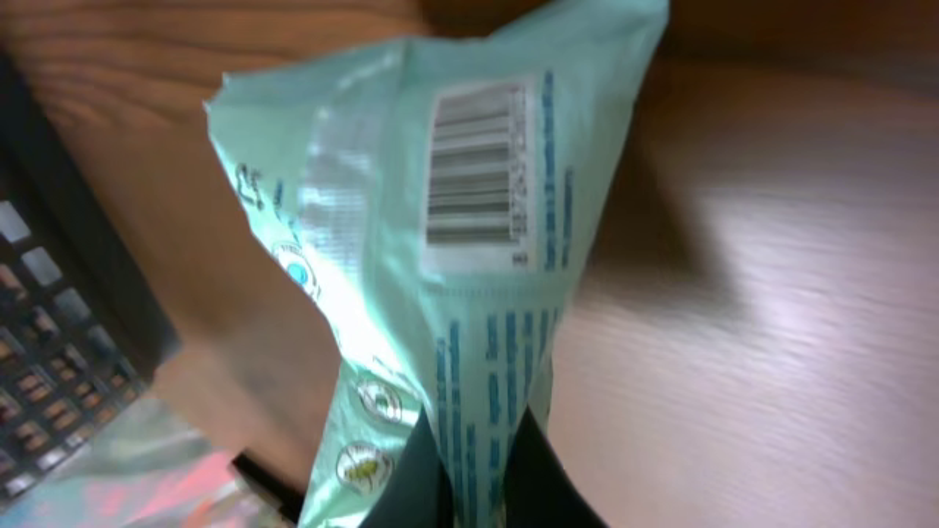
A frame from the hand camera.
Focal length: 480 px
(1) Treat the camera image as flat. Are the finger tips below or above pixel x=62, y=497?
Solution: above
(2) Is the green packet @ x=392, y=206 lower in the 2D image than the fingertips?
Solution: no
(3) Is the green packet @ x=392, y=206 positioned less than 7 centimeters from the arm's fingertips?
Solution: yes
